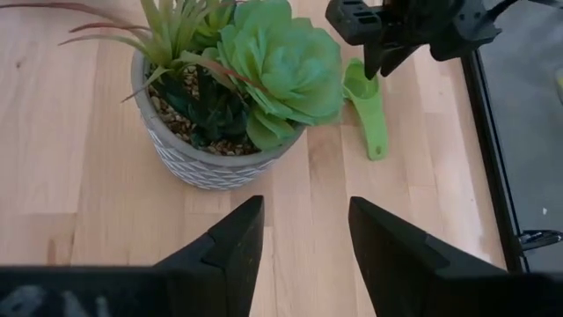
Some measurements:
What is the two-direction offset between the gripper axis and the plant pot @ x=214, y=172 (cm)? The in-plane displacement from the gripper axis to the plant pot @ x=214, y=172 amounts to 5.8 cm left and 2.5 cm down.
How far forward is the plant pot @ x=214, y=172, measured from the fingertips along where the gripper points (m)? Measured along the approach axis, the fingertips are short of the plant pot @ x=214, y=172 by 0.092 m.
